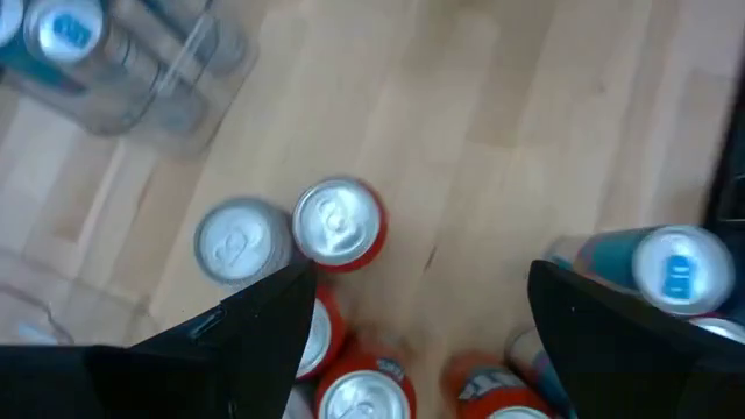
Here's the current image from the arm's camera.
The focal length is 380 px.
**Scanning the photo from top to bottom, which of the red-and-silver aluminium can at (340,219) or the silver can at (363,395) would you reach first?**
the red-and-silver aluminium can

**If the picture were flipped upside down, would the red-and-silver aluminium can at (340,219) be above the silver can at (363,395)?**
no

